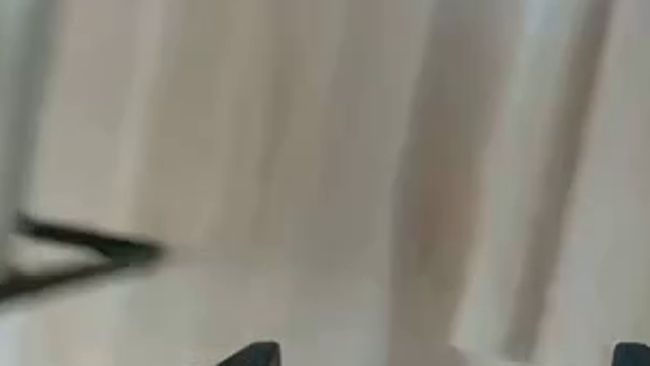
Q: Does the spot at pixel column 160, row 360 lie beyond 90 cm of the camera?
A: no
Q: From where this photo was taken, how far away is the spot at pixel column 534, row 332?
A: 34.3 cm
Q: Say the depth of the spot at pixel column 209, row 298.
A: 36.4 cm
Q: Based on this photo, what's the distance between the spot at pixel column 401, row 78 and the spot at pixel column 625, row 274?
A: 15.0 cm
